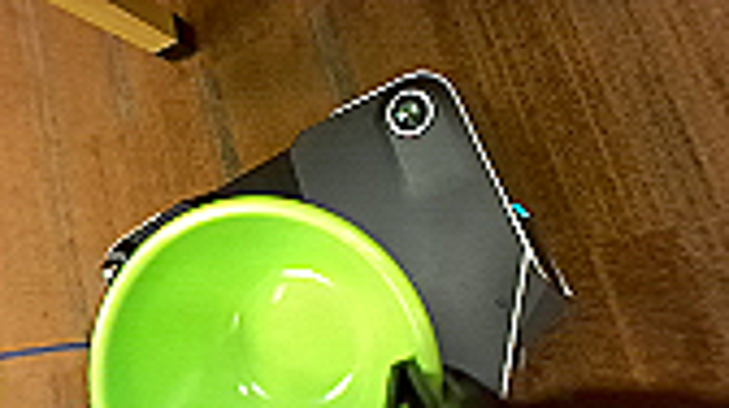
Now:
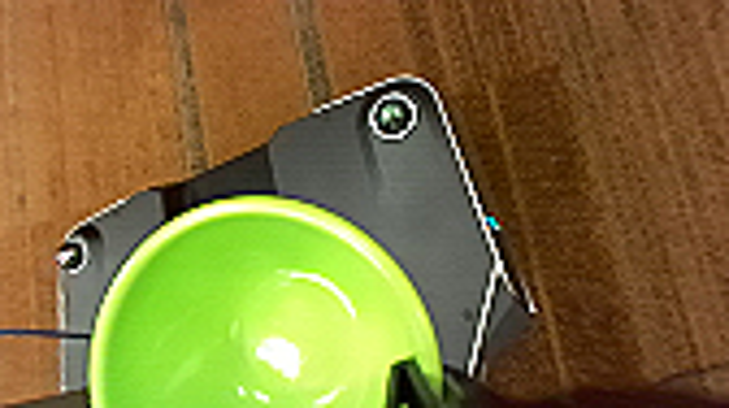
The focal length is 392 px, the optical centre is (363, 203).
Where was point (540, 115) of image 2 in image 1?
[645, 258]
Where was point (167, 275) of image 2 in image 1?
moved
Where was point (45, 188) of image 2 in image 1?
hidden
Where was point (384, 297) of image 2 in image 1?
moved
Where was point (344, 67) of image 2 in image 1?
hidden
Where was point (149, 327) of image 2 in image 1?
moved
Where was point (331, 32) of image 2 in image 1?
hidden
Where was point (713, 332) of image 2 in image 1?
out of view
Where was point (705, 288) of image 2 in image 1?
out of view
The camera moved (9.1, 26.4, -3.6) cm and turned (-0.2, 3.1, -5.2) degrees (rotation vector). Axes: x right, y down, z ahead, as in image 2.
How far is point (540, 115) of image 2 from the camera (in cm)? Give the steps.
Match in image 1: (645, 258)
Lens distortion: small
Corrected for the turn = (645, 258) rotated by (0.2, -3.1, 5.2) degrees = (608, 278)
Parallax in y = 278 − 115 = 163 px
Pixels from centre = 278 − 203 = 75 px
Depth = (focal length × move down − pixels from centre × move ahead) ÷ parallax = (392 × 26.4 − 75 × (-3.6)) ÷ 163 = (10348.8 − (-270)) ÷ 163 = 10618.8 ÷ 163 = 65.1 cm
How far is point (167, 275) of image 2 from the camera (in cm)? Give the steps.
Match in image 1: it moved, so can't triangulate
Depth ≈ 15.9 cm
